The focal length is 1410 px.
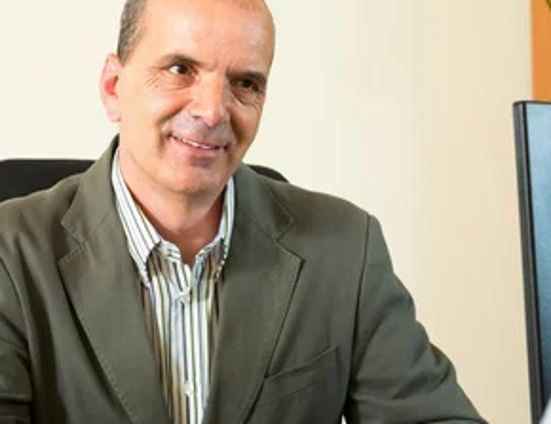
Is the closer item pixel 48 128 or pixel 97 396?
pixel 97 396

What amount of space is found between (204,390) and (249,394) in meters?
0.07

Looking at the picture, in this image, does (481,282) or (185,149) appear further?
(481,282)

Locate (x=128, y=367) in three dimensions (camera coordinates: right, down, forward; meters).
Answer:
(-0.19, 0.20, 1.84)

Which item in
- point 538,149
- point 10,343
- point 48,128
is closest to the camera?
point 538,149

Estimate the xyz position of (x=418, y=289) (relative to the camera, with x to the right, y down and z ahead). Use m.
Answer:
(0.39, 0.21, 3.85)

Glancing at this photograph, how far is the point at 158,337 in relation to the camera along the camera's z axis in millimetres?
1922

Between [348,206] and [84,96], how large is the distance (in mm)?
1546

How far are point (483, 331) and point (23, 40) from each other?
4.83ft

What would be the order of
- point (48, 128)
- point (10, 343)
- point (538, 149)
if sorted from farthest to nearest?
point (48, 128)
point (10, 343)
point (538, 149)

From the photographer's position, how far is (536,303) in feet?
4.34

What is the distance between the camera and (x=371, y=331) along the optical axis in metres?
2.02

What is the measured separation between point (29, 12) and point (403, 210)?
43.8 inches

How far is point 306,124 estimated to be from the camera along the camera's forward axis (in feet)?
12.3

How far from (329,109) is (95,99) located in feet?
2.08

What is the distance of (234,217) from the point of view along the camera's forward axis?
2041mm

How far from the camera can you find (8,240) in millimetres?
1882

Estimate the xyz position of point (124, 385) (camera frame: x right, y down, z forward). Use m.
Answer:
(-0.19, 0.22, 1.83)

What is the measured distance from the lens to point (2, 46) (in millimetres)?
3487

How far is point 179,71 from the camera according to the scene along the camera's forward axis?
205 centimetres

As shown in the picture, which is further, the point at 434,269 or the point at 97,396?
the point at 434,269

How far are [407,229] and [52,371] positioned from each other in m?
2.09

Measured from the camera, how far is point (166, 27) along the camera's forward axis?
2029mm
